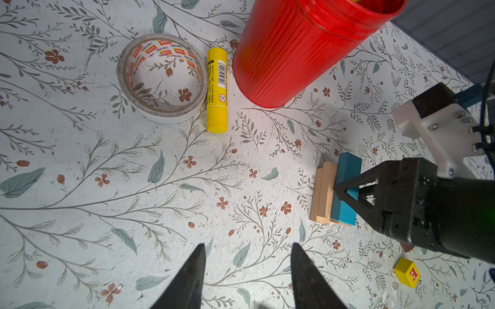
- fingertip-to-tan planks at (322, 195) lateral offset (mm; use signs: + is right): 109
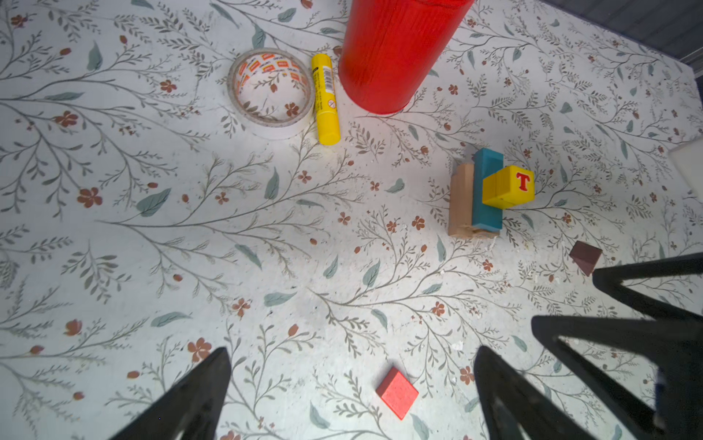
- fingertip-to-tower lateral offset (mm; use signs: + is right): 153
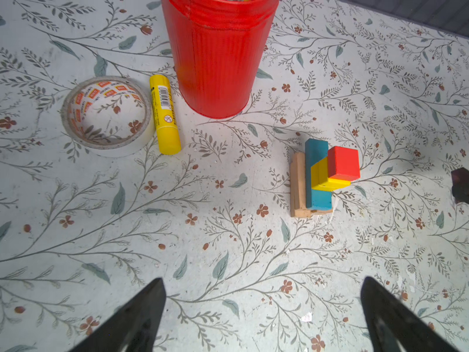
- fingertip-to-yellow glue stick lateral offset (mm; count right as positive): -119
